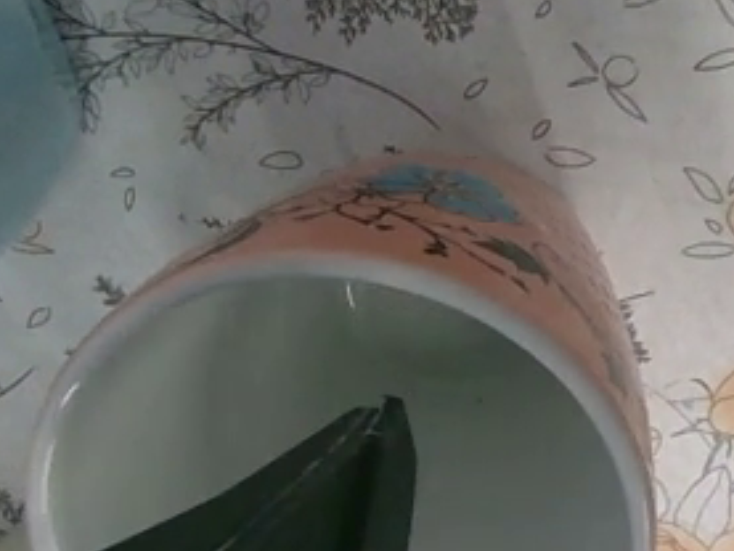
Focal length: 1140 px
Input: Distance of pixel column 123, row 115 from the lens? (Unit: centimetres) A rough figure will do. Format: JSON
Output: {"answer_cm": 25}
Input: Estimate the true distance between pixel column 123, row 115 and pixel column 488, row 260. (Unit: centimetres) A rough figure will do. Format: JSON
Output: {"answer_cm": 13}
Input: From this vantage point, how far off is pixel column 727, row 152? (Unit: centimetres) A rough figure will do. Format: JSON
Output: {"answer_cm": 23}
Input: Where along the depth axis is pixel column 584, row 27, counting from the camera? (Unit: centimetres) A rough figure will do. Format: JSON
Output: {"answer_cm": 22}
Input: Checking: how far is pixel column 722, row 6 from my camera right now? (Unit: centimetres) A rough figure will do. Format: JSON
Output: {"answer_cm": 22}
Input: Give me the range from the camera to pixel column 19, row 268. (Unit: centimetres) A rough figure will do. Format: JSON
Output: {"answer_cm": 27}
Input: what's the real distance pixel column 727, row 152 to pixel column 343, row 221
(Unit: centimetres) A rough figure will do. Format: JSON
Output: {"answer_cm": 11}
